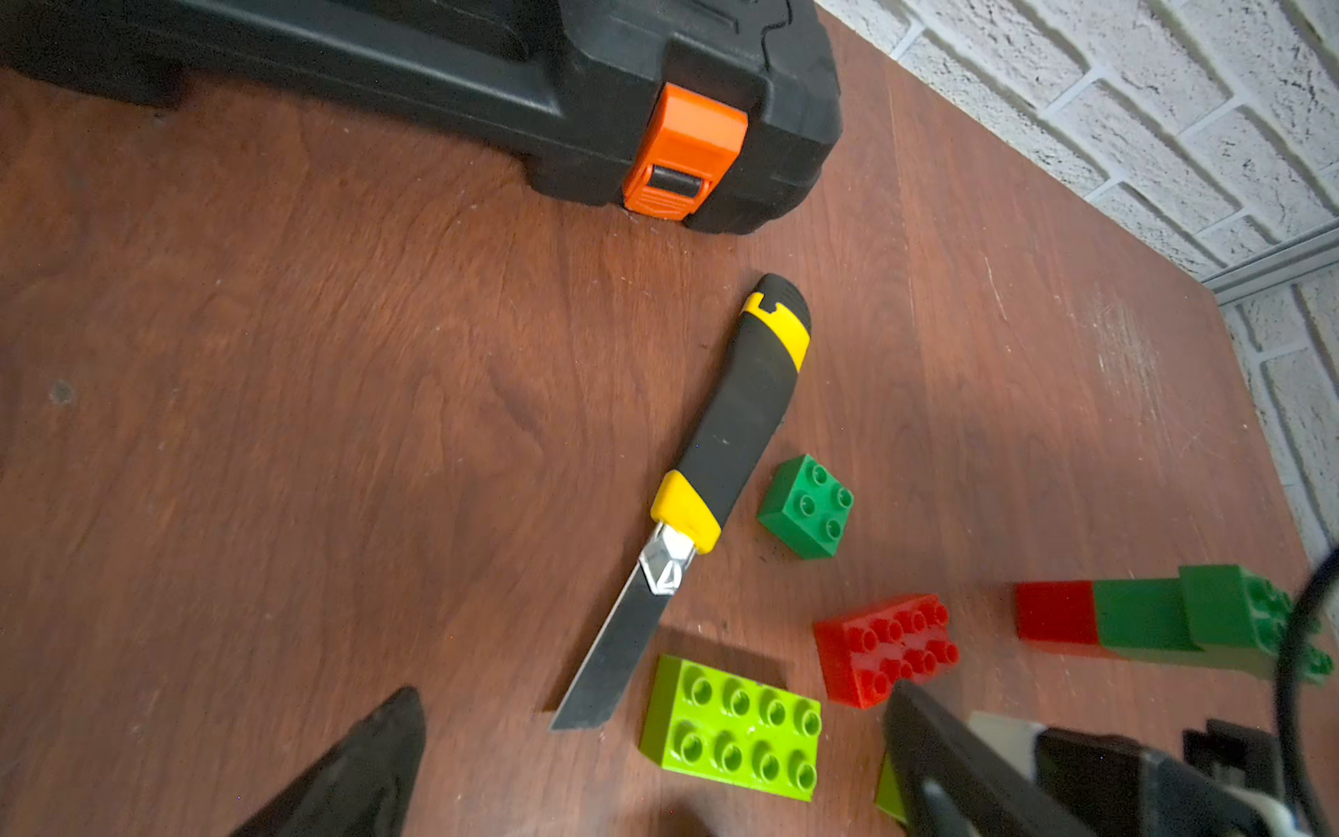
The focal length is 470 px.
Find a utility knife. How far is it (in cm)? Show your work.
Location: (731, 428)
Edge pixels: (593, 728), (797, 288)
Apparent size = sqrt((797 - 593)^2 + (728 - 288)^2) = 485 px
Physical size: about 20.5 cm
Distance from the camera = focal length * physical size / apparent size = 470 * 20.5 / 485 = 19.9 cm
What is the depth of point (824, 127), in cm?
19.4
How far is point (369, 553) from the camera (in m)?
0.150
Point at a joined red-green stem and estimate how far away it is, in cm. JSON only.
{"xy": [1130, 617], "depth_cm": 23.1}
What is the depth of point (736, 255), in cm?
25.4
